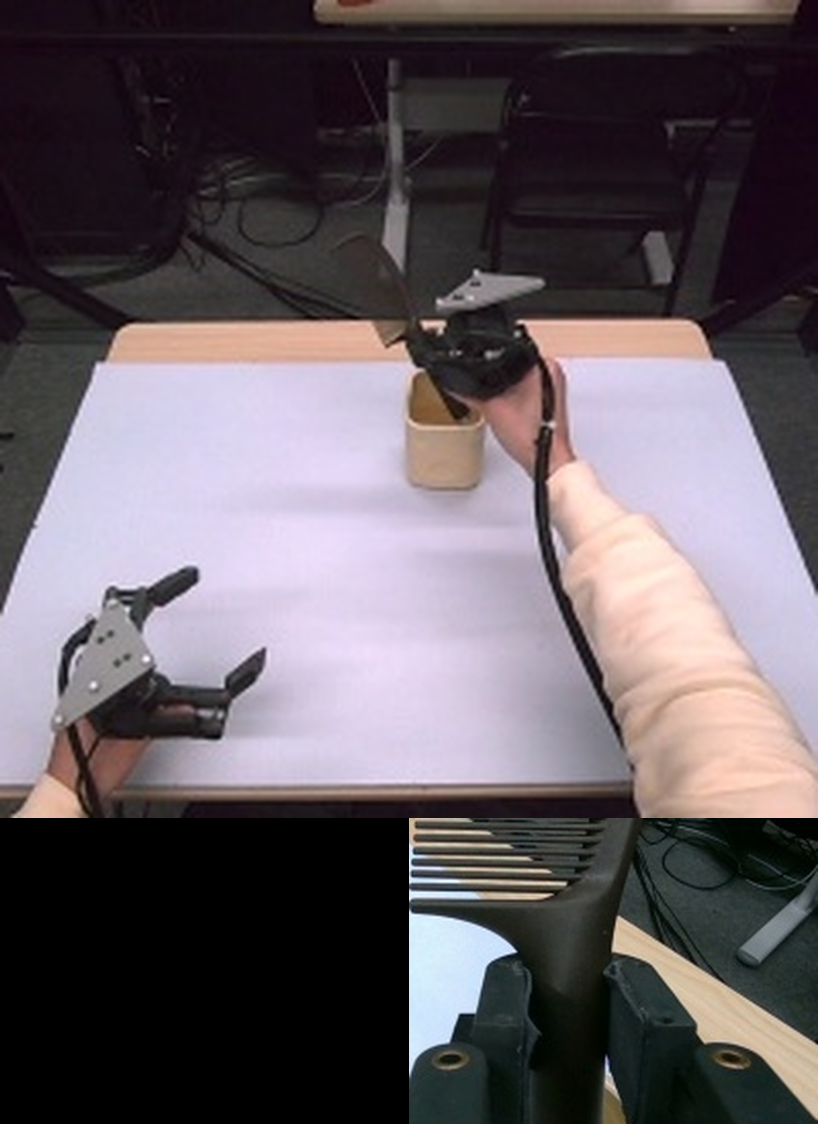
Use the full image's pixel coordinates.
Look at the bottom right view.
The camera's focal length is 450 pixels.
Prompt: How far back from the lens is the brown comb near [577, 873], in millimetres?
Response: 80 mm.

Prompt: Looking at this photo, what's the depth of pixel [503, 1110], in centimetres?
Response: 7.1 cm.

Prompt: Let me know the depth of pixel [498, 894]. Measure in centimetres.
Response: 8.2 cm.

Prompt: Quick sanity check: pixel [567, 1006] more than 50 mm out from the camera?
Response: Yep.

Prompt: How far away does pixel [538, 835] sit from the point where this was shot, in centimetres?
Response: 8.0 cm.

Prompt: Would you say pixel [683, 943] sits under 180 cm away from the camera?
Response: Yep.

